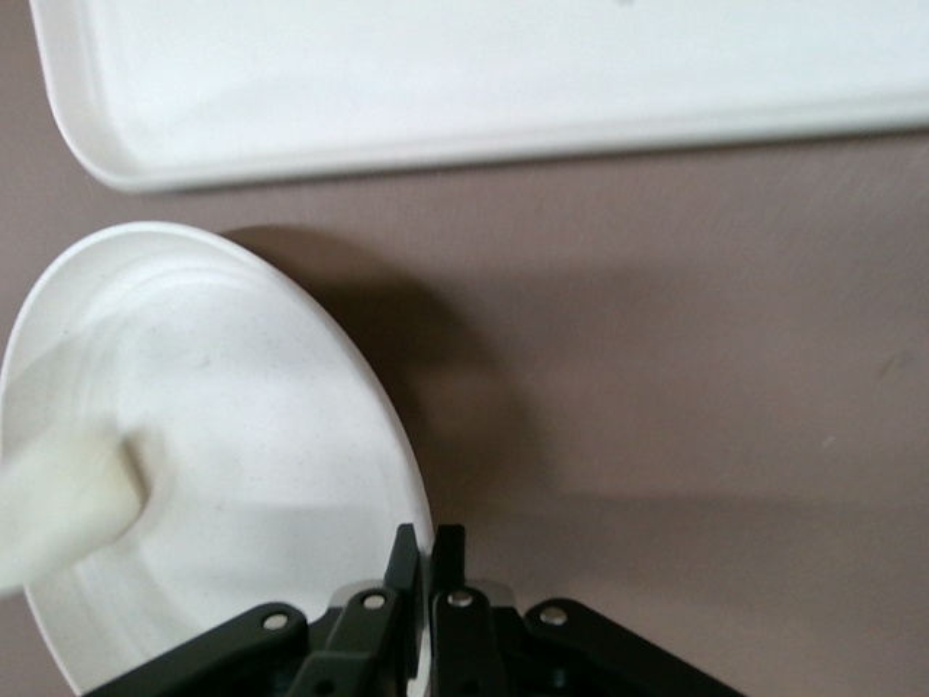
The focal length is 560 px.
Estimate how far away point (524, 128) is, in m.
0.15
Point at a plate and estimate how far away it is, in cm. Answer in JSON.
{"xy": [263, 437], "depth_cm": 18.9}
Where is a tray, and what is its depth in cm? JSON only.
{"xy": [437, 87], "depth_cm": 15.5}
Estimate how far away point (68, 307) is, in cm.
18.8
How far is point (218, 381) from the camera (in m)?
0.19
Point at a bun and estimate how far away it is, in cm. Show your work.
Pixel: (58, 501)
Endpoints: (29, 442), (84, 557)
Size in the image = √((84 - 29)² + (557 - 442)²) = 127 px
Real size ≈ 4.7 cm
Distance = focal length · real size / size in the image = 560 · 4.7 / 127 = 20.7 cm
